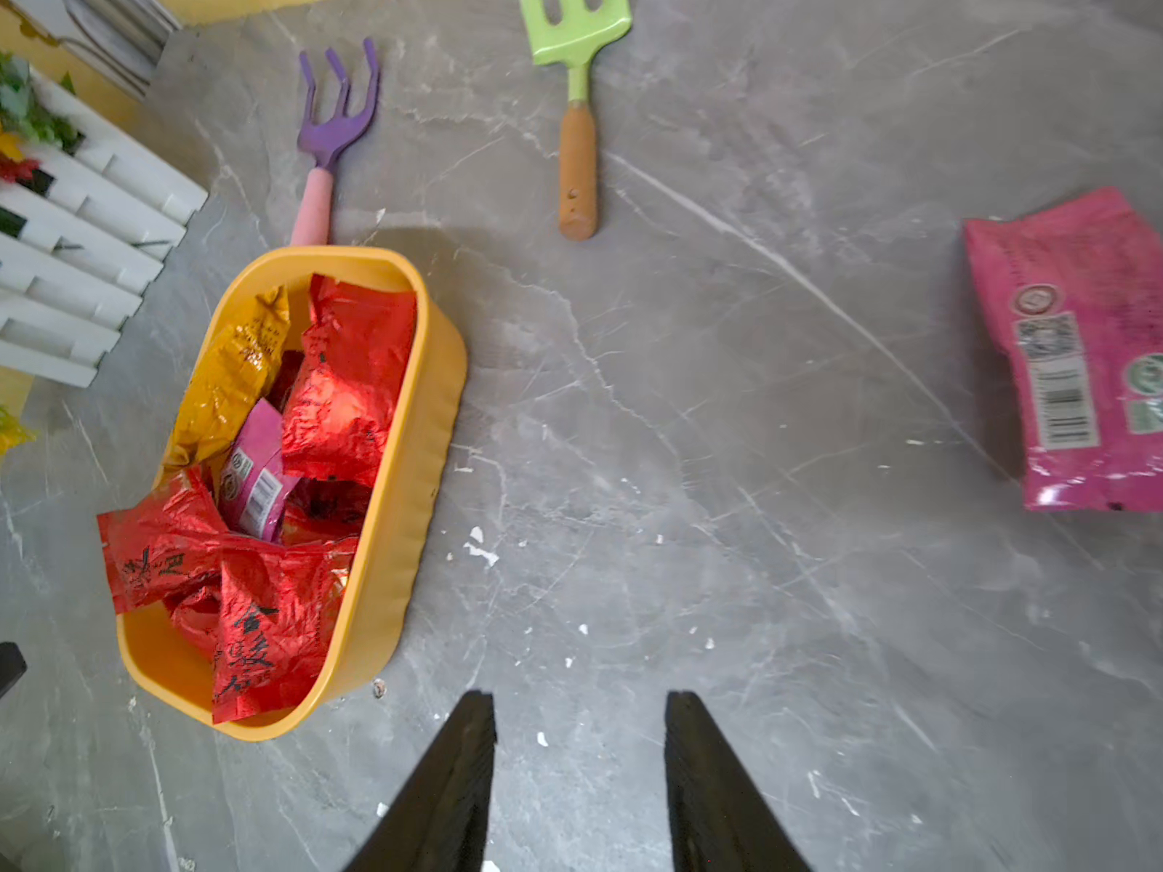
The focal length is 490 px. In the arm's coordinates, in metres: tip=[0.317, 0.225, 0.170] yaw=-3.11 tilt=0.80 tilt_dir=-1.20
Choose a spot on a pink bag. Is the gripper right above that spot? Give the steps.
Pink bag: at (1071, 270)
Spot straight below the gripper: (676, 641)
Offset right in the picture ≈ 0.171 m
Offset up in the picture ≈ 0.142 m
Picture right, in the arm's axes = (cos(yaw), sin(yaw)) = (cos(-3.11), sin(-3.11)) = (-1.000, -0.032)
Picture up, in the arm's axes = (-sin(yaw), cos(yaw)) = (0.032, -1.000)
Move = offset right × picture right + offset up × picture up = 0.171 × (-1.000, -0.032) + 0.142 × (0.032, -1.000) = (-0.166, -0.147) m
Goal = tip + move = (0.317, 0.225) + (-0.166, -0.147) = (0.151, 0.078) m
Distance to move = √((-0.166)² + (-0.147)²) = 0.222 m
Lined up (within 0.02 m)? 0.222 ≥ 0.02, so no
